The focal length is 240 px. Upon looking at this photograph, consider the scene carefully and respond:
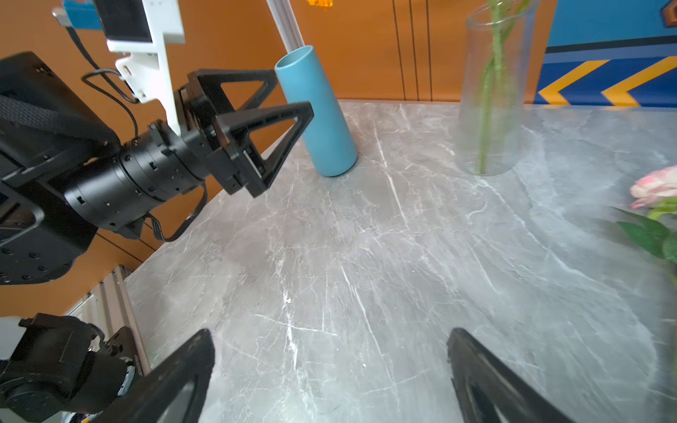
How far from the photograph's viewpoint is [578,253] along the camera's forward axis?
0.27 metres

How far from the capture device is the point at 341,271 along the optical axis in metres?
0.36

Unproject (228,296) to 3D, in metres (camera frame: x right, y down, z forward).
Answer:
(-0.171, 0.145, 0.400)

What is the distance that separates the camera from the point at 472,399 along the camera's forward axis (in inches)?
3.15

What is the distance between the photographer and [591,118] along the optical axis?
1.235 ft

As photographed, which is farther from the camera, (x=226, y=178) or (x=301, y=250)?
(x=301, y=250)

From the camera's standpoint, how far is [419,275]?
31.1 cm

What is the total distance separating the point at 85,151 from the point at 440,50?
0.61 m

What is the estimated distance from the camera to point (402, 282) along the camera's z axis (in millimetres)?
313

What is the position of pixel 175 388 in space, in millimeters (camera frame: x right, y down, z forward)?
(-47, 53, 73)

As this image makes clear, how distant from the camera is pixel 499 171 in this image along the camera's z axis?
36.7 cm

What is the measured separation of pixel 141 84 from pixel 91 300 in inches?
23.45

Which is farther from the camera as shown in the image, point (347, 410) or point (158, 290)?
point (158, 290)

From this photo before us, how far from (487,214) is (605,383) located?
186 millimetres

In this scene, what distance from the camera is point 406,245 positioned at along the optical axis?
345 millimetres

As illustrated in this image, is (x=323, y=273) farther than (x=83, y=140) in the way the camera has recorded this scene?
Yes

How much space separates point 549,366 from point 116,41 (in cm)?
41.7
